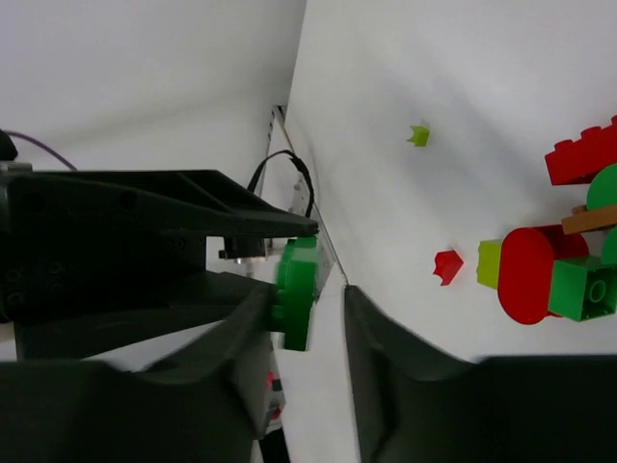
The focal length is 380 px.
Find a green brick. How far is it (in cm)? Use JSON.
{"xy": [583, 286], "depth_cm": 20.4}
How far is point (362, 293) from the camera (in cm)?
13.0
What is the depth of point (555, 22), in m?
0.237
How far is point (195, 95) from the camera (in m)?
0.778
